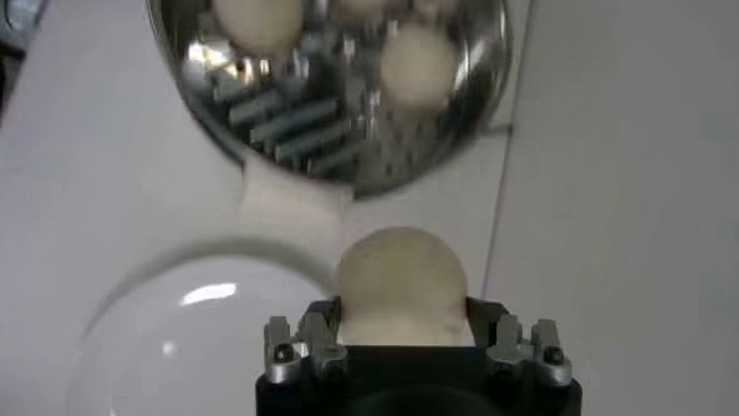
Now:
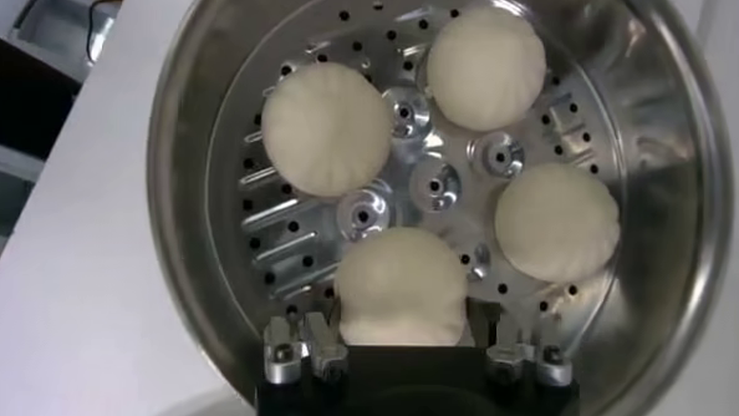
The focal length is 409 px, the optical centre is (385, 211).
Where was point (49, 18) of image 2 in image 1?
out of view
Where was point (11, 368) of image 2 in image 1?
[10, 223]
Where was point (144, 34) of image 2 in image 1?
out of view
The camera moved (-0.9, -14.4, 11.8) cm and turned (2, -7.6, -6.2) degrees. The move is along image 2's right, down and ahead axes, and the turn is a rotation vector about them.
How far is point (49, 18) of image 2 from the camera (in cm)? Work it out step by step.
In image 1: out of view, so can't triangulate
Depth: about 86.1 cm
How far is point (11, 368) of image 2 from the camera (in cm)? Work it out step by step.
In image 1: (10, 223)
Lens distortion: small
Corrected for the turn = (10, 223) rotated by (-2, 7.6, 6.2) degrees = (99, 202)
Shift in y = 202 - 368 = -166 px
Pixels from centre = 202 - 211 = -9 px
Depth = (focal length * move down - pixels from centre * move ahead) / shift = (409 * (-14.4) - (-9) * 11.8) / (-166) = (-5889.6 - (-106.2)) / (-166) = -5783.4 / (-166) = 34.8 cm
